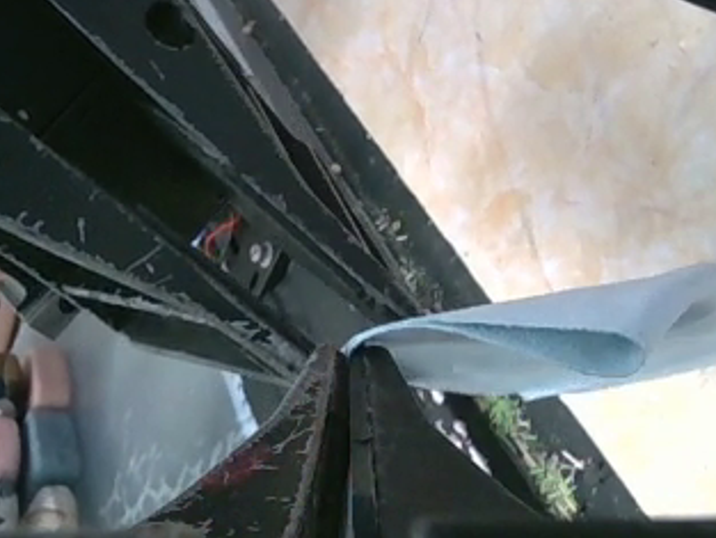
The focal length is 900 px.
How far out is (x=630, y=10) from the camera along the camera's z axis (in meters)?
0.290

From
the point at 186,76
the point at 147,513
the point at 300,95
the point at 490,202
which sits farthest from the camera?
the point at 147,513

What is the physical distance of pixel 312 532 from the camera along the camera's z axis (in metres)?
0.076

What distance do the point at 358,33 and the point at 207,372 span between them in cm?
21.4

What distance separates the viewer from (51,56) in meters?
0.171

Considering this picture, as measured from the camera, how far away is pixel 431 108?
0.378 metres

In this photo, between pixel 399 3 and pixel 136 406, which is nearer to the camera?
pixel 399 3

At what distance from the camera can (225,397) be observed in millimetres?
500

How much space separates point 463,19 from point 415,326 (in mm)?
251

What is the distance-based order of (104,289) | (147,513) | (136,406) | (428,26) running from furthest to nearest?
1. (136,406)
2. (147,513)
3. (428,26)
4. (104,289)

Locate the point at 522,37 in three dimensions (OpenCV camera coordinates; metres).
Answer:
(0.062, -0.087, 0.333)

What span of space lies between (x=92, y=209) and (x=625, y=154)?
0.184 m

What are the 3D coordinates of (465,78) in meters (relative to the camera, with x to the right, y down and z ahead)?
(0.044, -0.077, 0.360)

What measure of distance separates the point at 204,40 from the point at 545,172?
17.9 cm

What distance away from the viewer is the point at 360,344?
0.473 feet

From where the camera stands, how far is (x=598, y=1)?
0.303 meters

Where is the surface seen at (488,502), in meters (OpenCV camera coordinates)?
(0.012, 0.022, 0.083)

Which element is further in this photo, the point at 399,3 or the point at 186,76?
the point at 399,3

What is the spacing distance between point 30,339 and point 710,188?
76.3 centimetres

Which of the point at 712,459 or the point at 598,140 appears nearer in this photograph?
the point at 712,459

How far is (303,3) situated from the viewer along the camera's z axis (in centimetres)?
49.2

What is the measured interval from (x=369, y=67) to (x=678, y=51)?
0.182 m

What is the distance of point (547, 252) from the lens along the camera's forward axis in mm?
309
